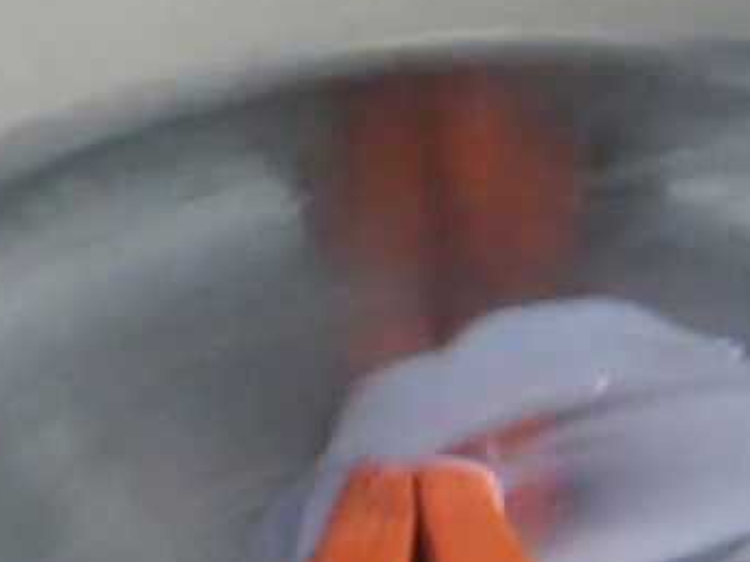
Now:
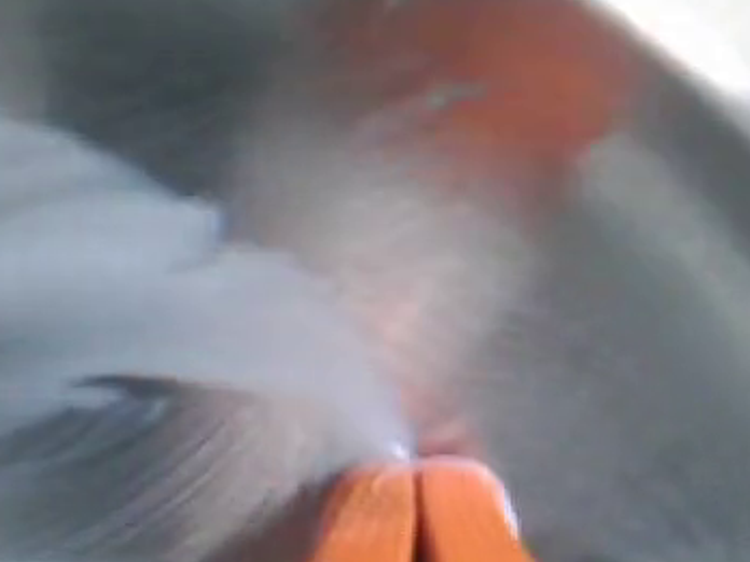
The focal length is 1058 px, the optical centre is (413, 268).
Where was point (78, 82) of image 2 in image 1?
[745, 297]
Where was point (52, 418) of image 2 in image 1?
out of view
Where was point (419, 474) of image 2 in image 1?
moved
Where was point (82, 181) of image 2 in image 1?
[730, 381]
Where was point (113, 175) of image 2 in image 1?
out of view
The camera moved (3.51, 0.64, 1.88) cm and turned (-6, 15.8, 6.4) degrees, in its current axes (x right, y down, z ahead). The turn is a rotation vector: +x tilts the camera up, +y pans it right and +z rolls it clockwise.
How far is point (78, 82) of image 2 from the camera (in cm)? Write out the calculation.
Match in image 1: (745, 297)
Lens distortion: small
Without the rotation = (745, 297) rotated by (6, -15.8, -6.4) degrees = (439, 167)
Parallax in x = 439 - 78 = 361 px
Pixels from centre = 439 - 413 = 26 px
Depth = (focal length * move right - pixels from centre * move ahead) / parallax = (1058 * 3.51 - 26 * 1.88) / 361 = (3713.58 - 48.88) / 361 = 3664.7 / 361 = 10.2 cm
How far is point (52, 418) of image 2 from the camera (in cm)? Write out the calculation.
Match in image 1: out of view, so can't triangulate
Depth ~ 11.3 cm
